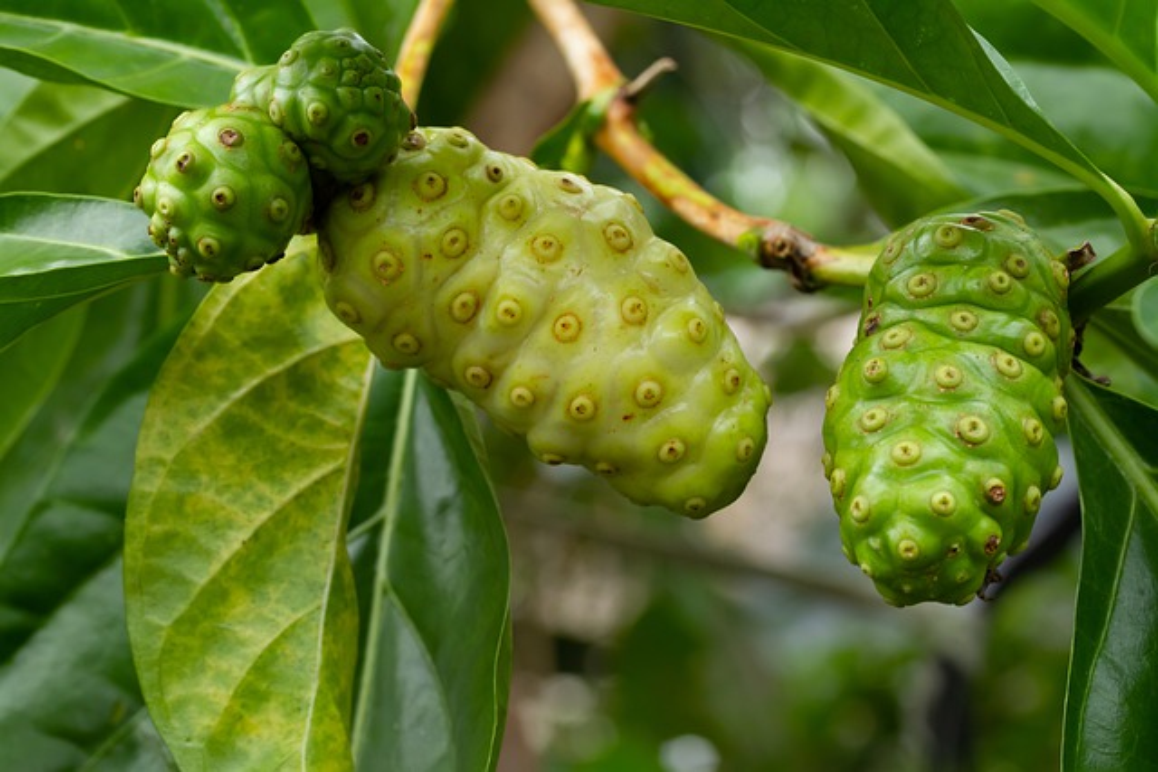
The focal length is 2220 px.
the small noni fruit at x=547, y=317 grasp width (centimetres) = 4.5
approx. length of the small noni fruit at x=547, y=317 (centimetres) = 8.5
